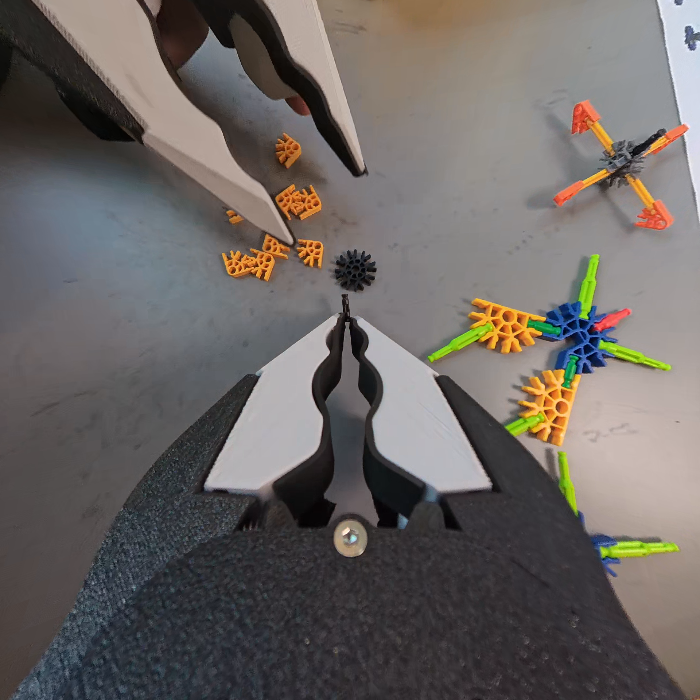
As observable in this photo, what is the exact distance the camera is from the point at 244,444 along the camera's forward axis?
2.89 inches

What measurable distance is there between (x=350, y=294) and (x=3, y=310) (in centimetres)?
19.6

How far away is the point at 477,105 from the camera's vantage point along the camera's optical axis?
0.574 ft

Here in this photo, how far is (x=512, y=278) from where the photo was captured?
16.3cm

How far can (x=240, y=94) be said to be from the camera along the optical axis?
17.8 cm

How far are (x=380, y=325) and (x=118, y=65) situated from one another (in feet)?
0.449

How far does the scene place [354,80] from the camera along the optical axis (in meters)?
0.178

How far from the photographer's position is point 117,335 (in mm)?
163

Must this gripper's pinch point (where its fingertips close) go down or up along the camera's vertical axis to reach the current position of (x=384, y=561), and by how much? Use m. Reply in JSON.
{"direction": "down", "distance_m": 0.050}

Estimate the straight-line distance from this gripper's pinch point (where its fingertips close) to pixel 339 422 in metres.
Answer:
0.053

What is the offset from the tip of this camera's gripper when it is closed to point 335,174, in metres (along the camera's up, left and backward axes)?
(0.088, 0.009, -0.019)

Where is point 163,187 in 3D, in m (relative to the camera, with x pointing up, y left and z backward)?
(0.095, 0.109, -0.173)

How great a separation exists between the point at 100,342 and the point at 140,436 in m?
0.057

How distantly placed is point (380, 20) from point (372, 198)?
0.117 m

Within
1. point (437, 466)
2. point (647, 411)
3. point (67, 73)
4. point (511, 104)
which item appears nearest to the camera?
point (437, 466)

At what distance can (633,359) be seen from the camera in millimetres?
152

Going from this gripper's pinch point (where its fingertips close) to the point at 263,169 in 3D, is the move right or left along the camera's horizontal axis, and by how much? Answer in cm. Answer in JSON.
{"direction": "left", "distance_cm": 5.1}

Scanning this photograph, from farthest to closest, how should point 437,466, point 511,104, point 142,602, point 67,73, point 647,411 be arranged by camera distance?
point 511,104, point 647,411, point 67,73, point 437,466, point 142,602

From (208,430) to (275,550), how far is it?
3.9cm

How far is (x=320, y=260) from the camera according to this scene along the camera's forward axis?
0.534 ft

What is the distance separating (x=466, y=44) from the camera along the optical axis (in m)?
0.179

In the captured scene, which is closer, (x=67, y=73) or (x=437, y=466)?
(x=437, y=466)

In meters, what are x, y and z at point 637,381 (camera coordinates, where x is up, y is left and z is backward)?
(-0.017, -0.152, -0.156)

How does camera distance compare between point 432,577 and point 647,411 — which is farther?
point 647,411

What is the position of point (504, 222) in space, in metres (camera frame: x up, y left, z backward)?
(0.072, -0.088, -0.167)

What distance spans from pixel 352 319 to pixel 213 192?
7.8 centimetres
